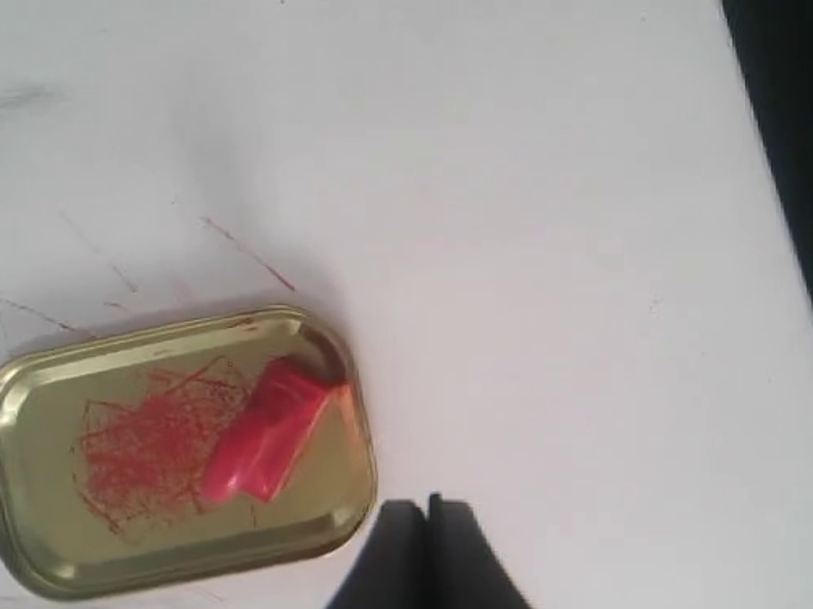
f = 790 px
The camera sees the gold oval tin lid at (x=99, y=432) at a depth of 27.8 centimetres.
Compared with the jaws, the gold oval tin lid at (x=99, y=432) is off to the left.
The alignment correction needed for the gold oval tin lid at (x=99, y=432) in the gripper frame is 11.1 centimetres to the left and 5.3 centimetres down.
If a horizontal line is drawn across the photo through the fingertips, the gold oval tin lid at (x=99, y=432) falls above it.
